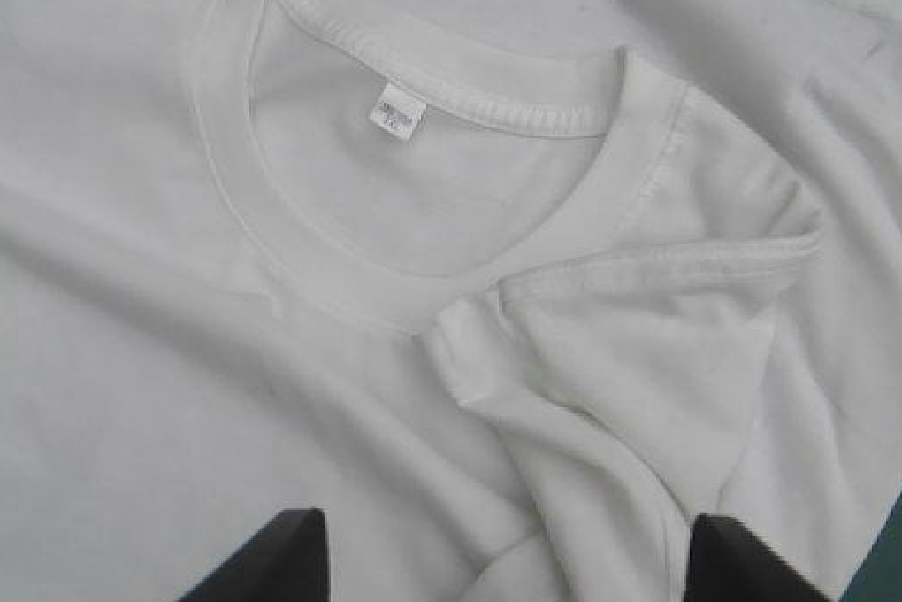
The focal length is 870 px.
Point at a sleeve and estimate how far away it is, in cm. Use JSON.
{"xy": [657, 298], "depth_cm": 27.9}
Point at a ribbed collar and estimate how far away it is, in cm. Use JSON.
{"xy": [446, 298], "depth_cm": 31.2}
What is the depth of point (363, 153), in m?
0.317
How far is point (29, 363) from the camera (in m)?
0.328
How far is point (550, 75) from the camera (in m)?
0.309
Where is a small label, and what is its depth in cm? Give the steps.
Position in the image: (402, 114)
Edges: (378, 101), (418, 123)
Span in pixels = √((418 − 378)² + (123 − 101)²) = 46 px
Real span ≈ 1.7 cm
Distance = focal length × real span ÷ span in pixels = 870 × 1.7 ÷ 46 = 32.2 cm
